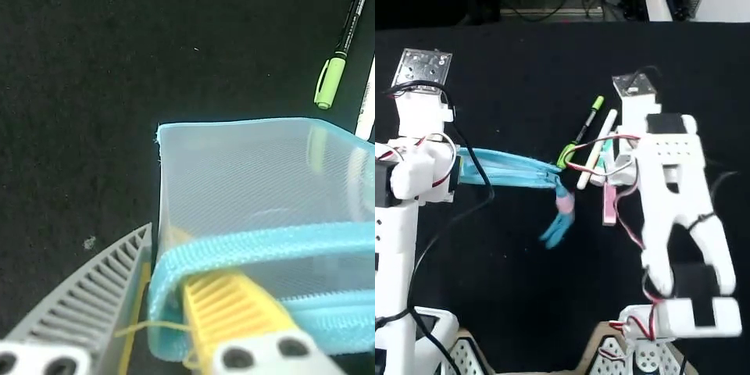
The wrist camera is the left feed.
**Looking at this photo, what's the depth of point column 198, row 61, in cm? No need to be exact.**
36 centimetres

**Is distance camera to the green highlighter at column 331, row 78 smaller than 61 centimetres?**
yes

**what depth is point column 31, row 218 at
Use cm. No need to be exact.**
34 centimetres

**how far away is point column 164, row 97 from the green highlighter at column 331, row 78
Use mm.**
167 millimetres

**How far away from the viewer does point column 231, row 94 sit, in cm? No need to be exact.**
35 centimetres

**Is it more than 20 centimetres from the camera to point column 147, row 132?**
yes

